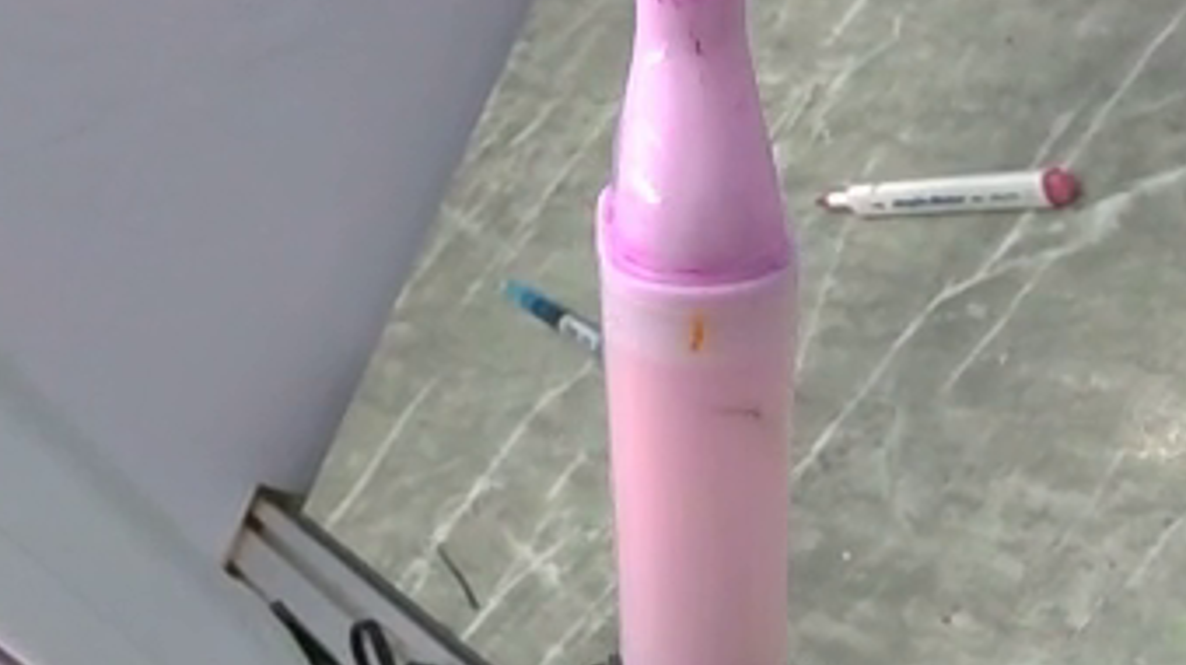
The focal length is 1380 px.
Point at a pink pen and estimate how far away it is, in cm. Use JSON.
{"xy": [697, 246], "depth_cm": 9.5}
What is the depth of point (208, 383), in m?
0.722
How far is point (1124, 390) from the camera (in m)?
0.446
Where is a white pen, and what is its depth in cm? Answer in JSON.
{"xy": [977, 194], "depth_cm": 49.6}
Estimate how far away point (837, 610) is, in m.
0.498
